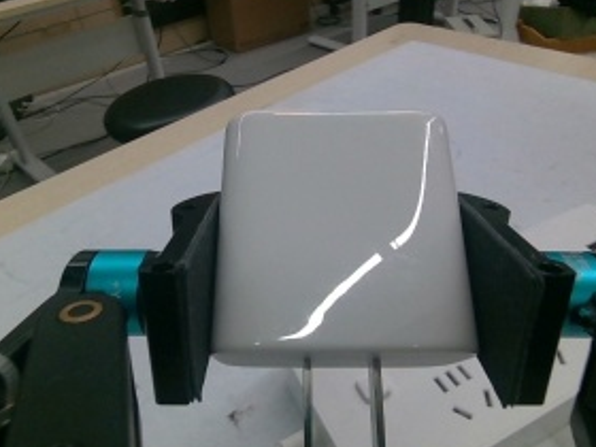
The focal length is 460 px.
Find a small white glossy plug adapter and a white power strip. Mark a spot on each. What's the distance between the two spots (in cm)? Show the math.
Small white glossy plug adapter: at (341, 282), depth: about 8.9 cm
White power strip: at (458, 435), depth: about 18.4 cm
Gap in the image plane: about 9.3 cm
Depth gap = 18.4 - 8.9 = 9.5 cm
Straight-line distance = sqrt(gap in the image plane^2 + depth gap^2) = sqrt(9.3^2 + 9.5^2) = 13.3 cm
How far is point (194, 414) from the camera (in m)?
0.231
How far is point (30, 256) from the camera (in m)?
0.334
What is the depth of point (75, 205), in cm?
37.9
